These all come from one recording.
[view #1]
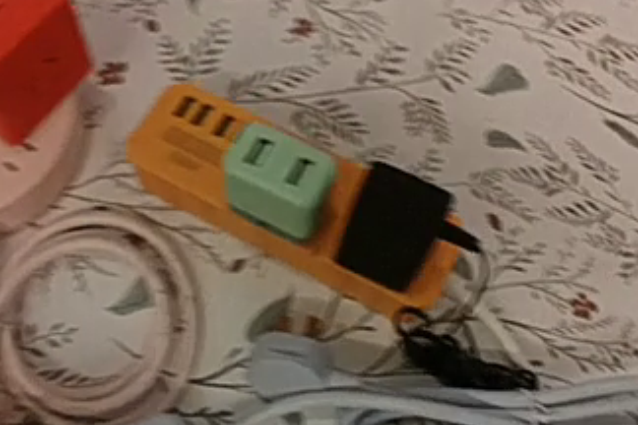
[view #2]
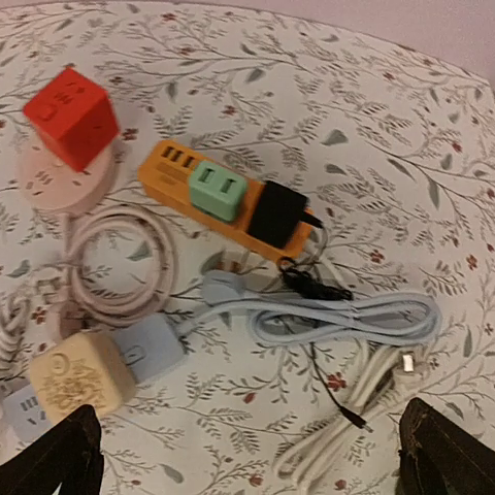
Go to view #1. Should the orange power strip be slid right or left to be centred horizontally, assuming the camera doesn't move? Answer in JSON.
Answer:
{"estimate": "right"}
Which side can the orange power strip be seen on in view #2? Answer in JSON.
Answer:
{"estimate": "left"}
